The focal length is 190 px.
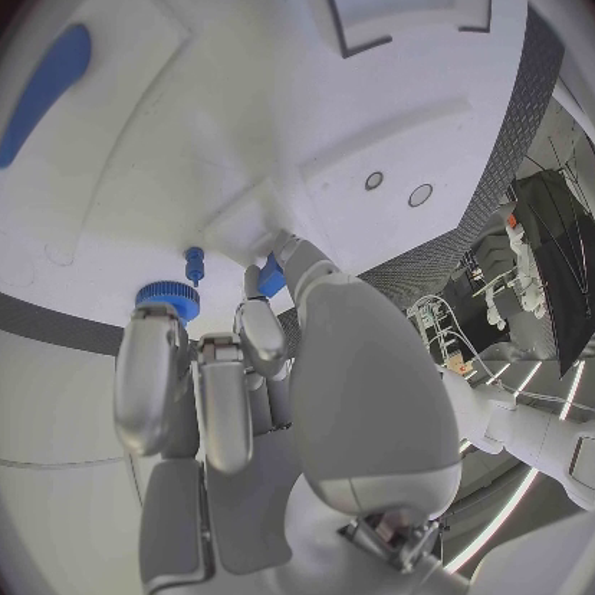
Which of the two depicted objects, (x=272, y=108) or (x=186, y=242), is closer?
(x=272, y=108)

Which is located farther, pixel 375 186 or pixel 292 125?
pixel 375 186

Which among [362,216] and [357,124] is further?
[362,216]

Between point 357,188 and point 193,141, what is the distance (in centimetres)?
9.6

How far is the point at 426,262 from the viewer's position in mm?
280

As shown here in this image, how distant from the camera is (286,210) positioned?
12.2 centimetres

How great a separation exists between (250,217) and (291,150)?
0.133 feet

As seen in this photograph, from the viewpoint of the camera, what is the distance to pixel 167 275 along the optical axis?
139mm

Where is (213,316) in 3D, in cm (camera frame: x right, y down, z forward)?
(-10.5, 1.9, 23.0)

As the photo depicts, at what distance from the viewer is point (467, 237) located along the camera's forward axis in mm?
239

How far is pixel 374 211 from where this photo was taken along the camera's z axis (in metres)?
0.137

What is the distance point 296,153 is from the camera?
3.74 inches

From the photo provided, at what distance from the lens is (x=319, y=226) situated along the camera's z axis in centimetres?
14.3

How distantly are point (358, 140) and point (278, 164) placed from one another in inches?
1.80

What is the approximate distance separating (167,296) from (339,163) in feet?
0.497

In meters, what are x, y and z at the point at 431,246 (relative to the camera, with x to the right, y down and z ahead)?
(0.193, -0.062, 0.237)

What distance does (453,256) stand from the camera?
0.291 meters

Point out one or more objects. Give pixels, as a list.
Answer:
- blue gear (165,298)
